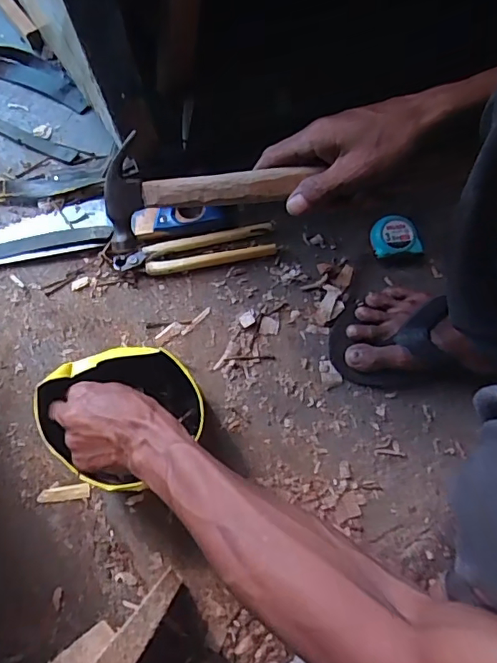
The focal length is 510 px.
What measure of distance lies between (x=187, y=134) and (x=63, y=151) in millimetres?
194

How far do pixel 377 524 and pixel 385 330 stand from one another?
0.214 meters

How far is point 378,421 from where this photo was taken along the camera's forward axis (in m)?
0.651

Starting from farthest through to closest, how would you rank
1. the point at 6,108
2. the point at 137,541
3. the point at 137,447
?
the point at 6,108 > the point at 137,541 > the point at 137,447

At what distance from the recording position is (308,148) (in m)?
0.405

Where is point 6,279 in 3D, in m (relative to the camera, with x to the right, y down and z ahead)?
(-0.335, -0.072, 0.680)

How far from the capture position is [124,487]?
0.485 m

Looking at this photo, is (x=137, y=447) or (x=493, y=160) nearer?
(x=493, y=160)

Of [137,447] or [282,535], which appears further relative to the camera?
[137,447]

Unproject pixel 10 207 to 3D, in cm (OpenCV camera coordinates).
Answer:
(-35.1, -18.1, 70.8)

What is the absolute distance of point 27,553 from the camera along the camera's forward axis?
602 millimetres

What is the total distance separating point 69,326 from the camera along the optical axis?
666mm

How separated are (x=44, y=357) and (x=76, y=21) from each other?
40.4 centimetres

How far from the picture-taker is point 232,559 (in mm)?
371

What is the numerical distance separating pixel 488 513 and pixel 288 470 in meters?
0.389

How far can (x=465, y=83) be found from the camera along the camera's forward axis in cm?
38.6

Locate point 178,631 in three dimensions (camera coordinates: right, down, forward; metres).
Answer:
(-0.078, 0.308, 0.593)

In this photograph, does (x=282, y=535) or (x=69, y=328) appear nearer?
(x=282, y=535)

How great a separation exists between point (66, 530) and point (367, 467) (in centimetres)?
35.0

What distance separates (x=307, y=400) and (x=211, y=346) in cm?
13.5

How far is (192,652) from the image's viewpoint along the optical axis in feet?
1.926

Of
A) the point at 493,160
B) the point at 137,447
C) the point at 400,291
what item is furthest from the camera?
the point at 400,291

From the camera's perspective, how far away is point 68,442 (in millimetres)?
477
